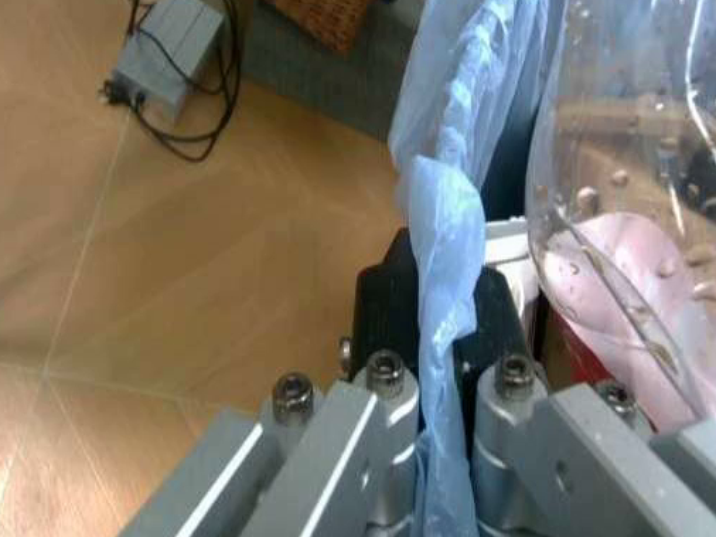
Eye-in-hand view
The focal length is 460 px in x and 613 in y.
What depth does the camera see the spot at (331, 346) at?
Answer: About 37.7 inches
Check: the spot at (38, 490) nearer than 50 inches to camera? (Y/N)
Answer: Y
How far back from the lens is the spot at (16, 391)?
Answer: About 29.1 inches
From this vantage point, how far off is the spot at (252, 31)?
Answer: About 42.0 inches
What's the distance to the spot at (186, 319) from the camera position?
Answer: About 34.3 inches
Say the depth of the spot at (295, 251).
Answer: About 39.7 inches
